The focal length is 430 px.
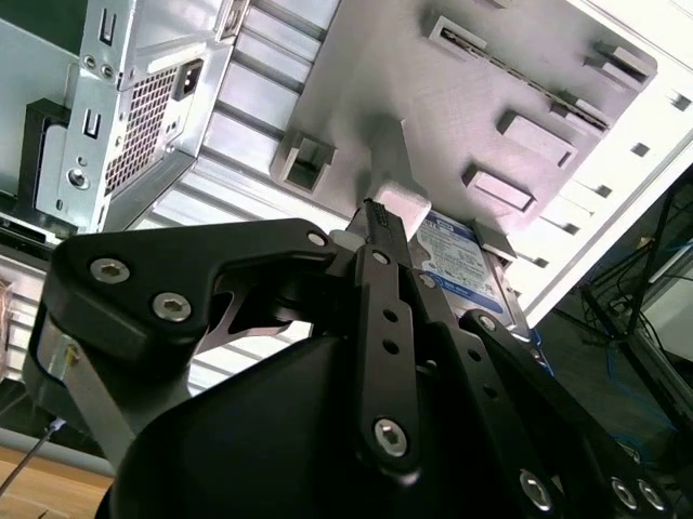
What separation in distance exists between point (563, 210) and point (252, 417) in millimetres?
364

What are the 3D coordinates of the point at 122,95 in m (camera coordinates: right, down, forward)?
(-0.085, -0.061, 0.162)

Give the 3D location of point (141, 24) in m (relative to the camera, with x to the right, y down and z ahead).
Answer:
(-0.073, -0.083, 0.152)

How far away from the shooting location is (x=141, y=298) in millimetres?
74

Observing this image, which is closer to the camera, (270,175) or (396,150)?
(396,150)

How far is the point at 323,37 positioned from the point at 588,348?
5.099ft

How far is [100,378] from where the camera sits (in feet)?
0.233

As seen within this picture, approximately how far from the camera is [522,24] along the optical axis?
0.285m

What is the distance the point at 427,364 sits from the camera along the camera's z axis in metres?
0.103

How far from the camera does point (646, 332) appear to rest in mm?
1263

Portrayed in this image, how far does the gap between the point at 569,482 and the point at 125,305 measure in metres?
0.092

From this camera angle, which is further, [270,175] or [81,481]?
[81,481]

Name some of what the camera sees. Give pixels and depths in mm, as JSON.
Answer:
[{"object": "holder", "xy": [459, 40], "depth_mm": 271}, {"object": "disk", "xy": [467, 260], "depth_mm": 305}]

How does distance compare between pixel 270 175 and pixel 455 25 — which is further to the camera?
pixel 270 175

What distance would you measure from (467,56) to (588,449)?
10.09 inches

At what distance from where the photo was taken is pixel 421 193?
21.0 centimetres

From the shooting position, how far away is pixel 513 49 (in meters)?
0.293

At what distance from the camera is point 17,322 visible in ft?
1.487
